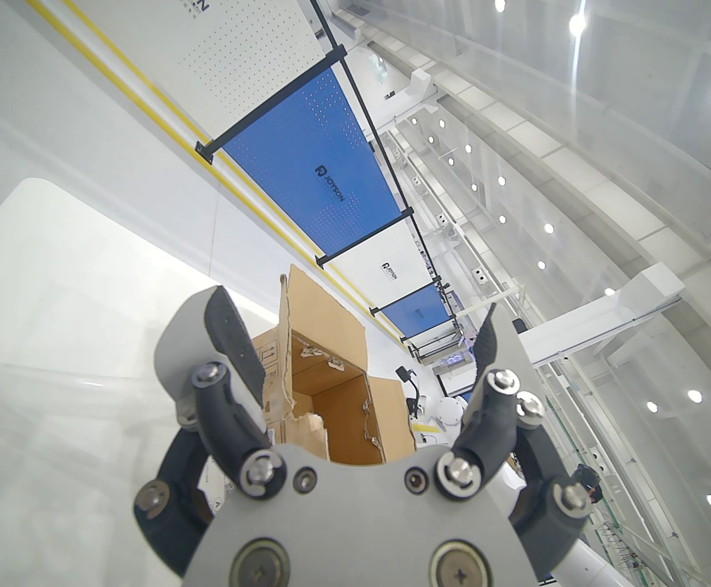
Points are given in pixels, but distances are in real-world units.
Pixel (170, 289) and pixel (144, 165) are 1.37 m apart.
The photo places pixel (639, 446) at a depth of 5.53 m.
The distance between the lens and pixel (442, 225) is 7.06 m.
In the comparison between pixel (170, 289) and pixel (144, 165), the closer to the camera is pixel (170, 289).
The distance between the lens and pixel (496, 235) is 7.36 m.
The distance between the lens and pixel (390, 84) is 7.52 m.
